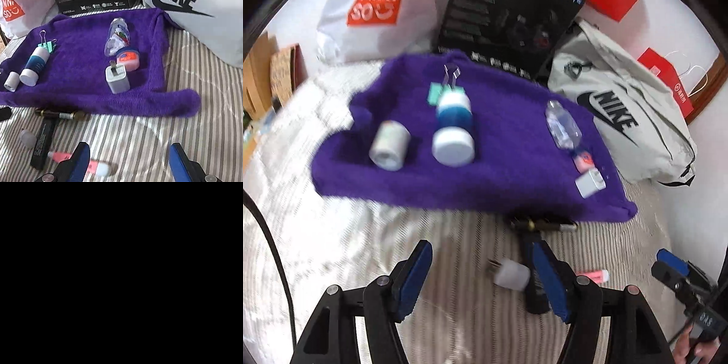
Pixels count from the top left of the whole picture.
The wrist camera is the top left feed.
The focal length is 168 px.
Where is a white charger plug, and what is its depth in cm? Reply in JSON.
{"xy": [117, 79], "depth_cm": 20.8}
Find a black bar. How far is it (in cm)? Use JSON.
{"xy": [44, 140], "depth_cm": 20.8}
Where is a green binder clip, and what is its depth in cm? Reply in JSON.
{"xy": [48, 45], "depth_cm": 31.8}
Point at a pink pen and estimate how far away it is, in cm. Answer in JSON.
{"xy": [93, 167], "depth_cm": 17.6}
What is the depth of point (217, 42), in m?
0.211
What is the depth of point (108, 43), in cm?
25.8
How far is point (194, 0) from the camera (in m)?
0.200
